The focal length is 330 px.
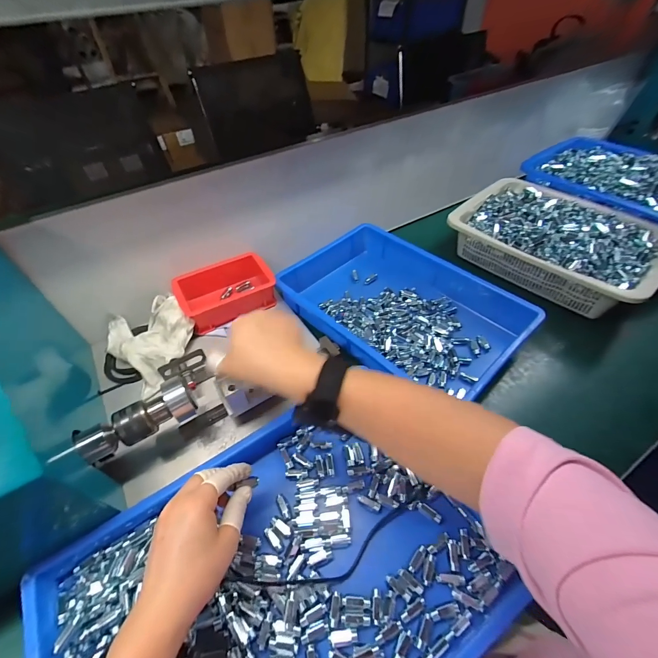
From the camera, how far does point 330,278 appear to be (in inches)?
25.57

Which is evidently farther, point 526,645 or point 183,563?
point 526,645

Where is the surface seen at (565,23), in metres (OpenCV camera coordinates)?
(0.886, -1.146, 1.254)

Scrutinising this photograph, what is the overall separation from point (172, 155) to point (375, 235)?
217.9 cm

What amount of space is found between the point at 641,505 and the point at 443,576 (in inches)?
7.70

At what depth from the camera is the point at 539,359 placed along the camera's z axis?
20.70 inches

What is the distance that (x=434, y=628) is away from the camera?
31.2 cm

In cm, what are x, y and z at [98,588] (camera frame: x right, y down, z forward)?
(-23.1, 26.1, 33.7)

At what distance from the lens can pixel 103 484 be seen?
0.393m

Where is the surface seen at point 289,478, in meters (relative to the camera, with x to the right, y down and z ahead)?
(-0.048, 0.182, 0.407)

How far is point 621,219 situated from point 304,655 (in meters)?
0.796

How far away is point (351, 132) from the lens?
57.9 centimetres

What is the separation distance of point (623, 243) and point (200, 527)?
28.33 inches

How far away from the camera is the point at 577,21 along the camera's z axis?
1.209 metres

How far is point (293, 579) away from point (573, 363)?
1.698 feet

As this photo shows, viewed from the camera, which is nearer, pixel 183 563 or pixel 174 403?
pixel 183 563

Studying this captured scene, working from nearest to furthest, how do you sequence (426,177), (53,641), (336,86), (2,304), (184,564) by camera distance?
(184,564) → (53,641) → (2,304) → (426,177) → (336,86)

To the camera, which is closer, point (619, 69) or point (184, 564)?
point (184, 564)

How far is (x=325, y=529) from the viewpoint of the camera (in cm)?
36.8

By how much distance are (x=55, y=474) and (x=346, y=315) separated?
43.9 cm

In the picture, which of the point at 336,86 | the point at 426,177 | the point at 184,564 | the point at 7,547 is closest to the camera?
the point at 184,564

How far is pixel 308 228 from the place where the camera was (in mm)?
662

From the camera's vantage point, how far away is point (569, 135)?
821 mm
